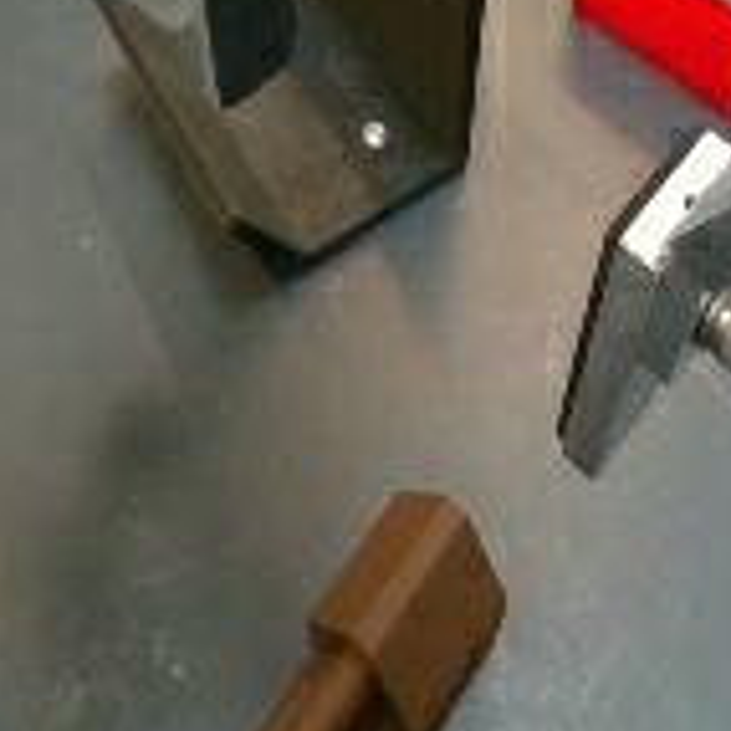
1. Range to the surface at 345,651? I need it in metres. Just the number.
0.202
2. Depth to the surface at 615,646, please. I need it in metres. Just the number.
0.236
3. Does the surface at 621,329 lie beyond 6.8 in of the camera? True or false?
False.
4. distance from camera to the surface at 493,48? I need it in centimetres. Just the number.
36.1
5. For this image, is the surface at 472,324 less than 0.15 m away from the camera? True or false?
False.
